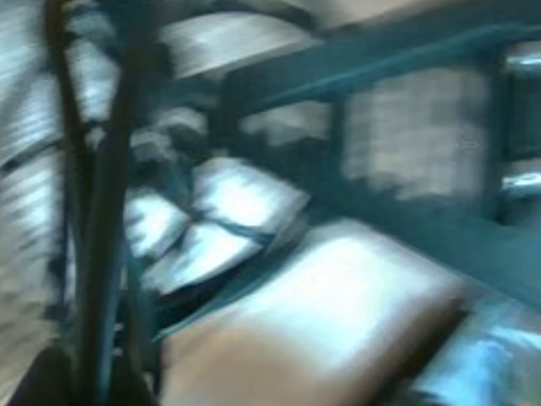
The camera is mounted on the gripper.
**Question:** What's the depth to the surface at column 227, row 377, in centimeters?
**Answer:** 34.8cm

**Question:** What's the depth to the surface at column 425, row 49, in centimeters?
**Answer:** 14.9cm

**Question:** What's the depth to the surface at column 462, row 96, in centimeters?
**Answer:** 15.2cm

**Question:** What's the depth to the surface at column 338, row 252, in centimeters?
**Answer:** 40.8cm

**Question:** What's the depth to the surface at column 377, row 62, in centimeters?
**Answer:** 14.9cm

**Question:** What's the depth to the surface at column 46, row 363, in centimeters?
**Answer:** 8.5cm

